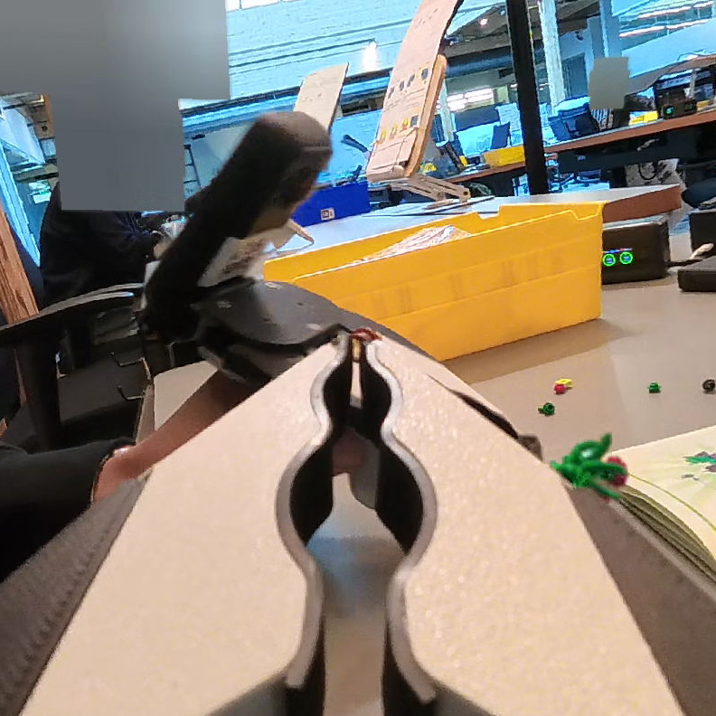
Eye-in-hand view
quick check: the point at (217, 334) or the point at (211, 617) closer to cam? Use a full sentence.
Measured from the camera, the closer of the point at (217, 334) and the point at (211, 617) is the point at (211, 617).
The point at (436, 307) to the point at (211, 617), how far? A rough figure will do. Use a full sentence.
Taking depth into account, the point at (436, 307) and the point at (211, 617) are 55 centimetres apart.
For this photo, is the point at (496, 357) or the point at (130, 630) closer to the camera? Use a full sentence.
Looking at the point at (496, 357) and the point at (130, 630), what sits nearer the lens is the point at (130, 630).
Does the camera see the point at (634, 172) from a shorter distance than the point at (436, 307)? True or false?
False.
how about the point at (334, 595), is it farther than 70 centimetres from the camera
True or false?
False.
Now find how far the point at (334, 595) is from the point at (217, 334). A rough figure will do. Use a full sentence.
Measured in 3D, the distance from the point at (217, 334) to the point at (334, 595) is 12 centimetres.
